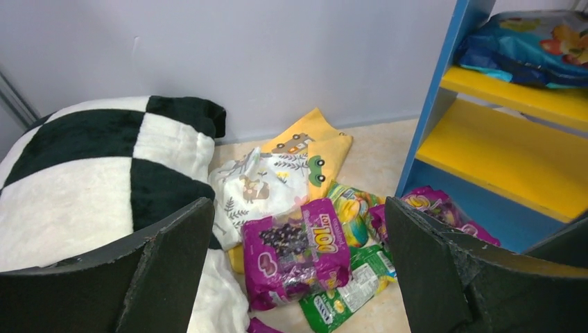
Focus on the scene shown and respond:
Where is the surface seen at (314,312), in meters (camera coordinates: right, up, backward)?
(0.024, -0.221, -0.451)

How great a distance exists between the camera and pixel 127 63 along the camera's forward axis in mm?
591

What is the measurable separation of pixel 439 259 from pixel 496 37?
0.389 meters

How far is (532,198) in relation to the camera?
0.416m

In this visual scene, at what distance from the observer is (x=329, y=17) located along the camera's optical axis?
0.610 m

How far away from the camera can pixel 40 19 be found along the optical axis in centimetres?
51.3

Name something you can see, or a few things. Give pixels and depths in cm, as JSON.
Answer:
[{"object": "purple grape bag", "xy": [298, 250], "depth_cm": 44.5}]

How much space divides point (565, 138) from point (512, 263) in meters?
0.596

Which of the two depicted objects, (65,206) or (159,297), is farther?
(65,206)

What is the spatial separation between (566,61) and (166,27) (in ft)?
2.010

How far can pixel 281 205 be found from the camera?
0.572m

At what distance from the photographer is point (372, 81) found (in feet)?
2.412

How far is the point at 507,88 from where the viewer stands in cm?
37.1

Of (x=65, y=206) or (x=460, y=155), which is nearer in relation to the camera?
(x=65, y=206)

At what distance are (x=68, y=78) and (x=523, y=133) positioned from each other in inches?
33.69

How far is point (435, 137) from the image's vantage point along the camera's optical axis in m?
0.511

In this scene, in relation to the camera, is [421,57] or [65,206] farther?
[421,57]

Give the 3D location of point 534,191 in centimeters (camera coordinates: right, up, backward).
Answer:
(33.9, -3.6, -42.5)
